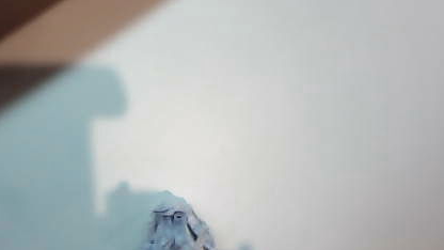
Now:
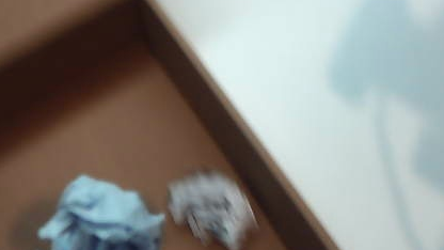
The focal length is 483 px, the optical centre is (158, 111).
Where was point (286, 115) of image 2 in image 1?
out of view
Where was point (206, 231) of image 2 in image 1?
out of view
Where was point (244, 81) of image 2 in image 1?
out of view
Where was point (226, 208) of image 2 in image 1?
out of view
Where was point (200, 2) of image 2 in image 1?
out of view
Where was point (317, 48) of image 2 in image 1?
out of view
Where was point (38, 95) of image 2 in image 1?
out of view
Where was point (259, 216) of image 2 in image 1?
out of view
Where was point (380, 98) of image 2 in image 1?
out of view
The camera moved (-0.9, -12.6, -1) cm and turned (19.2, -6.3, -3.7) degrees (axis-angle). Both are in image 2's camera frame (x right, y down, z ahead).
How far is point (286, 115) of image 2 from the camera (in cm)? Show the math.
In image 1: out of view, so can't triangulate
Depth ≈ 32.3 cm
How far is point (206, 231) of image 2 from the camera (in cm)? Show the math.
In image 1: out of view, so can't triangulate
Depth ≈ 29.1 cm
